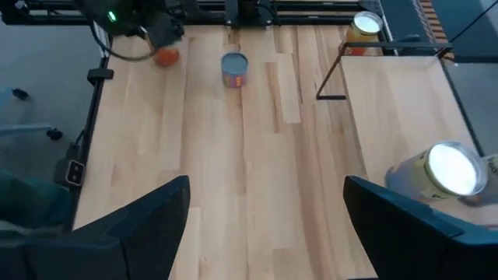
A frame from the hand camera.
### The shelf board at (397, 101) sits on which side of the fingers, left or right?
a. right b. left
a

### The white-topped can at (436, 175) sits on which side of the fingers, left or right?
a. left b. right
b

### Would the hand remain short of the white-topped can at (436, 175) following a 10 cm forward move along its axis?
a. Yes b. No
a

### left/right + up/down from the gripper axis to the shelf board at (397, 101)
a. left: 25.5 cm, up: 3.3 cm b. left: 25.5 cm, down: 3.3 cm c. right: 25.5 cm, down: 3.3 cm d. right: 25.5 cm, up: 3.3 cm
c

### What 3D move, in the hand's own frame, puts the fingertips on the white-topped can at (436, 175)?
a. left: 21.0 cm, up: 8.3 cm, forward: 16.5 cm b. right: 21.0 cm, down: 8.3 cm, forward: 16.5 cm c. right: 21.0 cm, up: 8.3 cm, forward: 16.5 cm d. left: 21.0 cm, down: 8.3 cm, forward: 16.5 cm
b

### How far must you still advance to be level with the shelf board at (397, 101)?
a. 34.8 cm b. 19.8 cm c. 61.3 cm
a

